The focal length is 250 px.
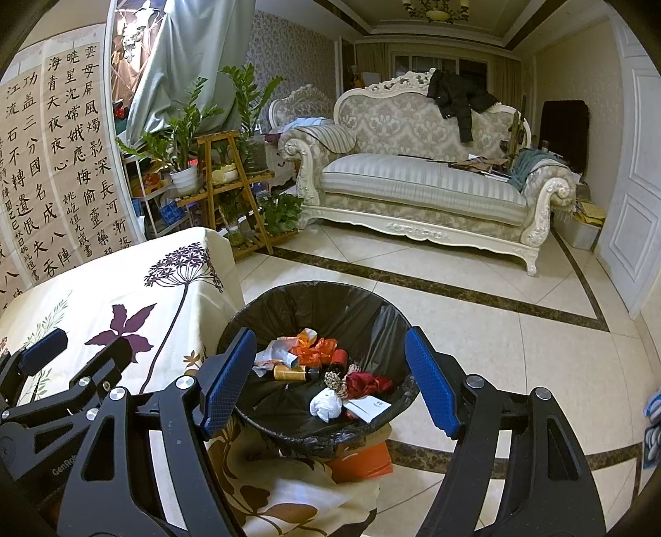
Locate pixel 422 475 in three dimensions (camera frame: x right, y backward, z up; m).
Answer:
(0.268, -0.529, -0.616)

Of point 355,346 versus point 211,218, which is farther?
point 211,218

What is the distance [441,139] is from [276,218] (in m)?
1.34

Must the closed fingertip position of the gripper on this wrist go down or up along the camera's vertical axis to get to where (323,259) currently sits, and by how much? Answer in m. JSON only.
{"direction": "up", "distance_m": 0.078}

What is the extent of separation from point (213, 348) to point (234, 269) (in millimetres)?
318

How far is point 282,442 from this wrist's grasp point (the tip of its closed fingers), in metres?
0.17

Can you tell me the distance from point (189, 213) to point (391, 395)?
1574 mm

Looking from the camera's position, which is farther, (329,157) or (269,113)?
(269,113)

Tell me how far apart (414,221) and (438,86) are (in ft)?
3.80

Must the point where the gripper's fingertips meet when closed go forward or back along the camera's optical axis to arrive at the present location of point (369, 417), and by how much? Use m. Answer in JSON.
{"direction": "forward", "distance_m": 0.128}

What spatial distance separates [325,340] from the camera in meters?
0.41

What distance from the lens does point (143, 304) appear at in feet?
0.92

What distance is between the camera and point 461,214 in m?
1.29

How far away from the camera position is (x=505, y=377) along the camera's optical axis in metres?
0.75

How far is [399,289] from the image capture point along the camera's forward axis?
4.057 feet

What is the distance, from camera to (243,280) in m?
1.33

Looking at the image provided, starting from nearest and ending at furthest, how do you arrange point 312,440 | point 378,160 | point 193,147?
1. point 312,440
2. point 193,147
3. point 378,160

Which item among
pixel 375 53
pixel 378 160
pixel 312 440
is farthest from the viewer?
pixel 375 53

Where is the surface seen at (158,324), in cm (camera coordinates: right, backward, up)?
(-20.8, -24.9, -7.0)

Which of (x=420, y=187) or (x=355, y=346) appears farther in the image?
(x=420, y=187)

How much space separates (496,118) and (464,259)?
3.853 feet

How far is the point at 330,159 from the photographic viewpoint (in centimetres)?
155.6

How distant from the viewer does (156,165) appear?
1270mm

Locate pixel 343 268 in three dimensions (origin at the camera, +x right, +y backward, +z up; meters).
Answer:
(0.064, -1.400, -0.008)

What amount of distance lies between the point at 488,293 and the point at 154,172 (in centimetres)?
204.5

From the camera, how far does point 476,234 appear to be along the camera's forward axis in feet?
4.29

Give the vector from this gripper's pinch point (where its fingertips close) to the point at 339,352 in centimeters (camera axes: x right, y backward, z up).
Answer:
(1.1, -25.0, -9.5)
